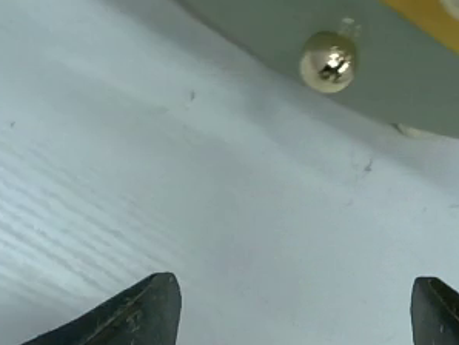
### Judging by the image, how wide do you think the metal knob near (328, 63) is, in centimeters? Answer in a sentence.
The real-world width of the metal knob near (328, 63) is close to 2 cm.

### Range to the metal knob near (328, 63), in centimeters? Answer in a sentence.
The camera sees the metal knob near (328, 63) at a depth of 22 cm.

